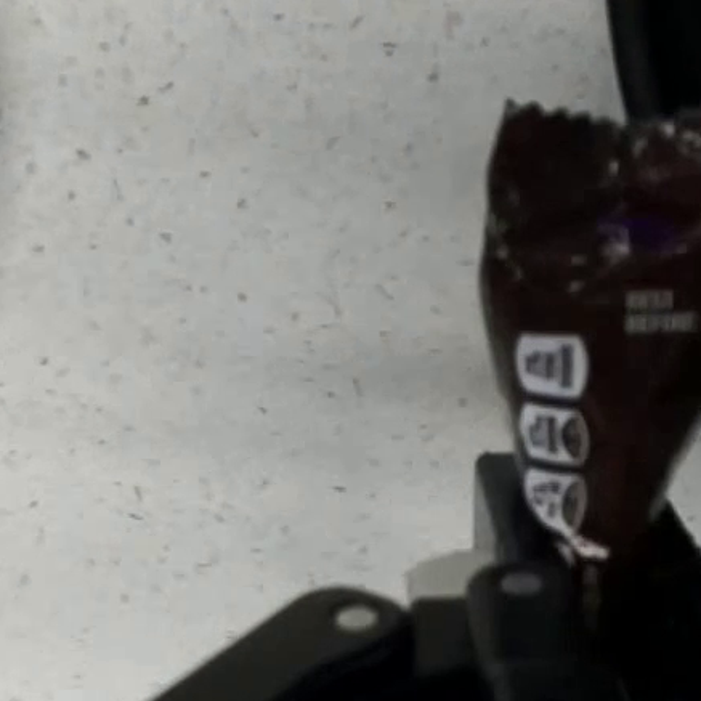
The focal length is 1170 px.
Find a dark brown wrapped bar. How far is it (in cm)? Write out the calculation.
Pixel: (619, 262)
Edges: (620, 123), (629, 553)
Apparent size = √((629 - 620)² + (553 - 123)²) = 430 px
True size ≈ 5.0 cm
Distance from the camera = focal length × true size / apparent size = 1170 × 5.0 / 430 = 13.6 cm
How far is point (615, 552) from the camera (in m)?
0.139
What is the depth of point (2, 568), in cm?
34.5
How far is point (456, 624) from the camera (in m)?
0.128
